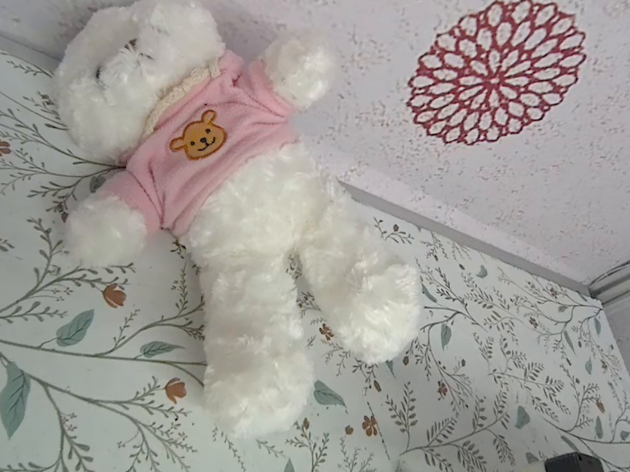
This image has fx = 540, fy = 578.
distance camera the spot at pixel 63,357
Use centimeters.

The spot at pixel 63,357 sits about 33.2 centimeters away.

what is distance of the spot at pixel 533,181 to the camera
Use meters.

Maybe 0.639 meters.

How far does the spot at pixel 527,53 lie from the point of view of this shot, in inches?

It's roughly 19.6 inches from the lens.

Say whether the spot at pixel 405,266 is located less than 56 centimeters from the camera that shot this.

yep

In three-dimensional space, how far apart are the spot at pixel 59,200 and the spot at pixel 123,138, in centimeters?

The distance is about 6.0 centimeters.

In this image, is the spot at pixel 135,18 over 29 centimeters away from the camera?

yep

